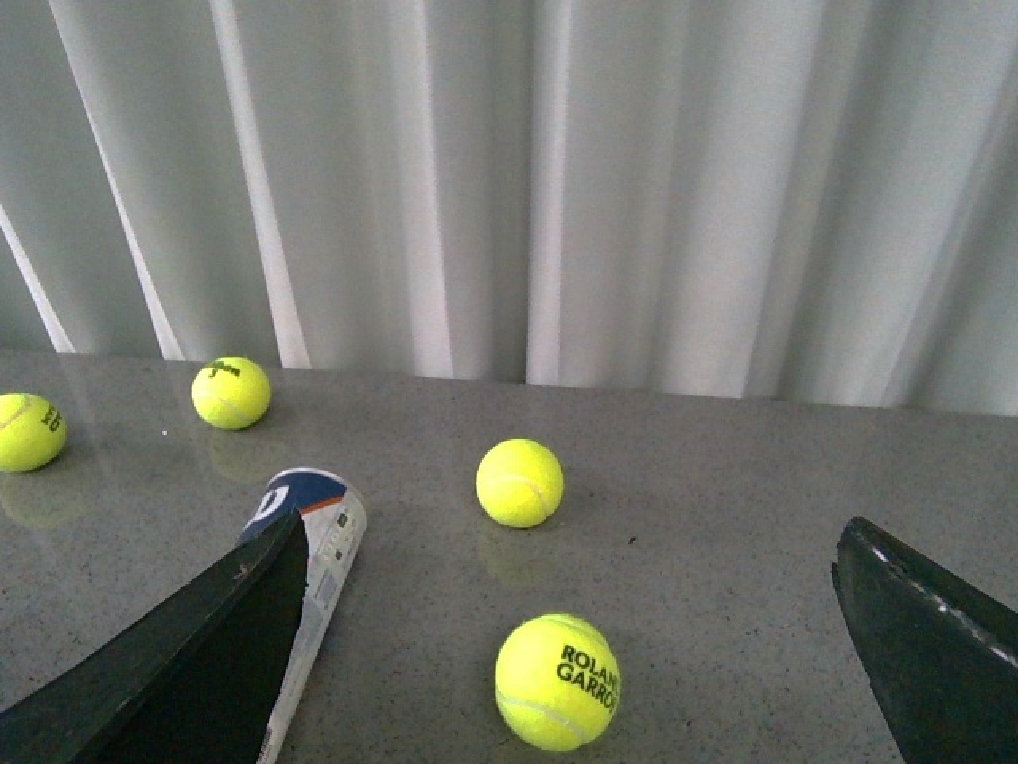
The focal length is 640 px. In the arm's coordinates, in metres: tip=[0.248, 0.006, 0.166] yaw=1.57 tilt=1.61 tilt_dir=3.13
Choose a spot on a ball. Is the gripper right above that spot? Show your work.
Ball: pixel (557, 669)
Where the gripper would land: below the picture
Offset right in the picture ~ 0.010 m
Offset up in the picture ~ 0.131 m
Picture right, in the arm's axes = (cos(yaw), sin(yaw)) = (cos(1.57), sin(1.57)) = (0.001, 1.000)
Picture up, in the arm's axes = (-sin(yaw), cos(yaw)) = (-1.000, 0.001)
Move = offset right * picture right + offset up * picture up = 0.010 * (0.001, 1.000) + 0.131 * (-1.000, 0.001) = (-0.131, 0.010) m
Goal = tip + move = (0.248, 0.006) + (-0.131, 0.010) = (0.117, 0.016) m
Length of the move = sqrt((-0.131)**2 + 0.010**2) = 0.131 m
Lined up (within 0.02 m)? 0.131 >= 0.02, so no
